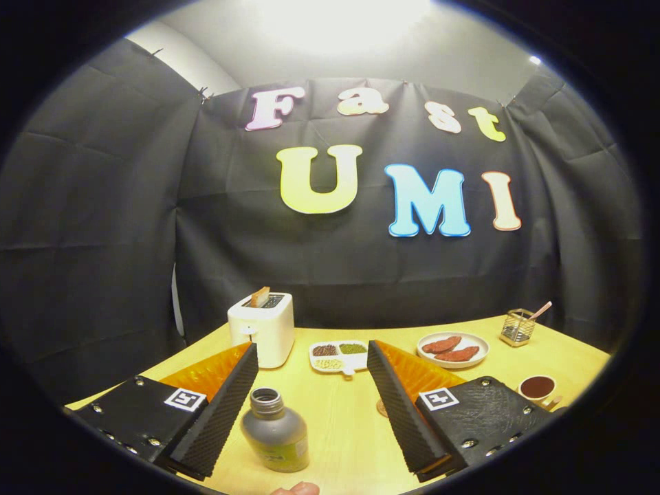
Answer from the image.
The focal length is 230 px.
**Question:** Where along the depth axis is the counter at (344, 419), counting from the camera?
[1] 258 millimetres [2] 506 millimetres [3] 132 millimetres [4] 992 millimetres
**Answer:** [1]

**Question:** Which is farther from the spot the photo was taken from, the divided dish at (340, 355) or pixel (161, 256)?
[1] the divided dish at (340, 355) [2] pixel (161, 256)
**Answer:** [2]

**Question:** Need depth of pixel (390, 303) from the camera.
[1] 726 millimetres [2] 1359 millimetres [3] 388 millimetres [4] 207 millimetres
**Answer:** [1]

**Question:** camera-to-pixel (280, 207) minus camera-to-pixel (232, 415)?
[1] 704 millimetres [2] 1009 millimetres
**Answer:** [1]

**Question:** Compare pixel (344, 353) with pixel (252, 278): which one is closer to the camera?
[1] pixel (344, 353) [2] pixel (252, 278)
**Answer:** [1]

**Question:** What distance separates pixel (280, 207) from pixel (344, 353)?
[1] 899 millimetres [2] 581 millimetres
**Answer:** [2]

**Question:** Checking: how far is pixel (350, 154) from my camera right now?
[1] 786 millimetres [2] 1478 millimetres [3] 5216 millimetres [4] 2776 millimetres
**Answer:** [1]

**Question:** The divided dish at (340, 355) to pixel (350, 154), how far?
[1] 765 millimetres [2] 421 millimetres [3] 231 millimetres
**Answer:** [1]

